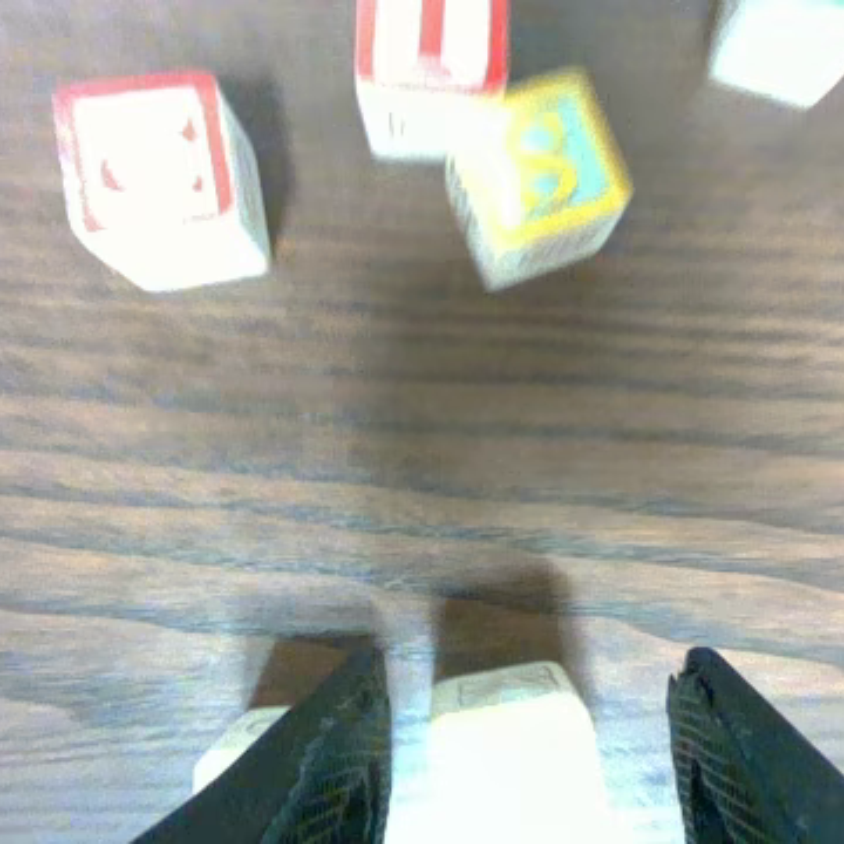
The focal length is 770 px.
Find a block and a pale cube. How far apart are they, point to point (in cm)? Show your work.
Block: pixel (153, 141), depth ≈ 14.6 cm
Pale cube: pixel (788, 43), depth ≈ 17.4 cm
Gap across the image ≈ 13.6 cm
Depth gap = 17.4 − 14.6 = 2.8 cm
Distance = √(gap across the image² + depth gap²) = √(13.6² + 2.8²) = 13.9 cm
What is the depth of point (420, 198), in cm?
18.1
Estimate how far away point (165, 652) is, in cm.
16.6
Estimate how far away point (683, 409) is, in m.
0.182
